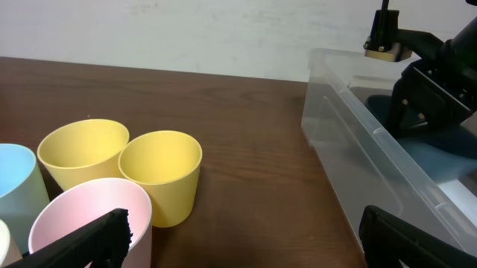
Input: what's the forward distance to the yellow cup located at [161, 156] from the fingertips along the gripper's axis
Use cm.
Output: 16.4 centimeters
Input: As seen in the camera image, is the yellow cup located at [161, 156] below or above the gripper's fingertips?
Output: above
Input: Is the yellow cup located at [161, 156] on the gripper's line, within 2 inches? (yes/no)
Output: no
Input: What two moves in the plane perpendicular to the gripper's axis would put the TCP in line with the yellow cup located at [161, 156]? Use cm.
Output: left by 8.9 centimeters, down by 7.1 centimeters
